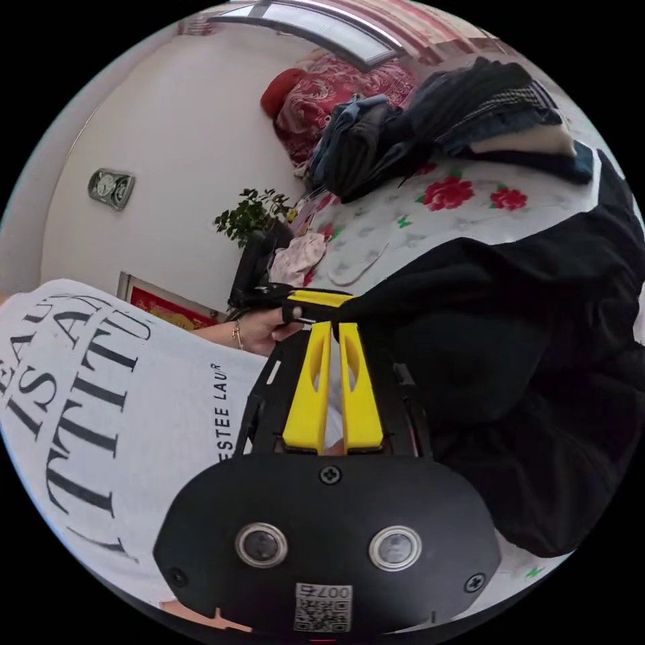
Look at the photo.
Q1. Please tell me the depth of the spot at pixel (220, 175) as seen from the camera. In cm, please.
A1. 133 cm

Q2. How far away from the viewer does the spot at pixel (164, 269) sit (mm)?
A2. 1506 mm

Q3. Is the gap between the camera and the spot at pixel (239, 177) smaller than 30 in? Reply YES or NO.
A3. NO

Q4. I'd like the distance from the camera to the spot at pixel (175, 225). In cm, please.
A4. 137 cm

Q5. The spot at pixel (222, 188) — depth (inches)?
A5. 55 in

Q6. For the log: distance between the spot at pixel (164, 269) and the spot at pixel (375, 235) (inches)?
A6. 82 in

